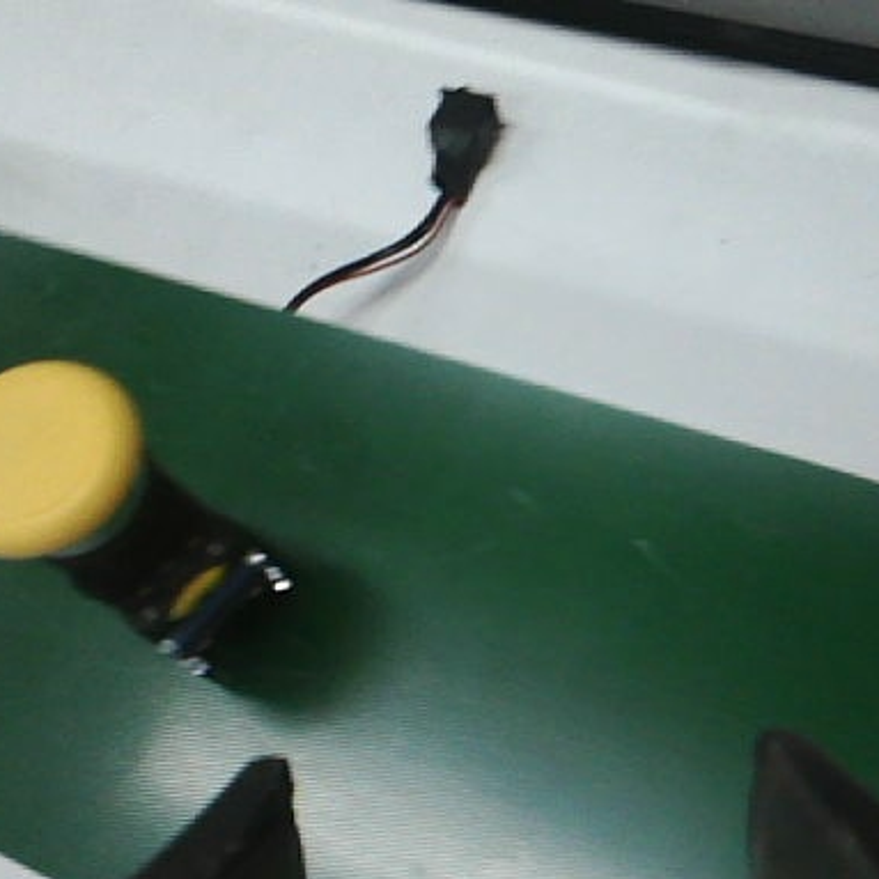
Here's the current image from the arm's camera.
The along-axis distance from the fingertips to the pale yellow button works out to 79 millimetres.
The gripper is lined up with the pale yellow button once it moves 81 millimetres left and 17 millimetres up.
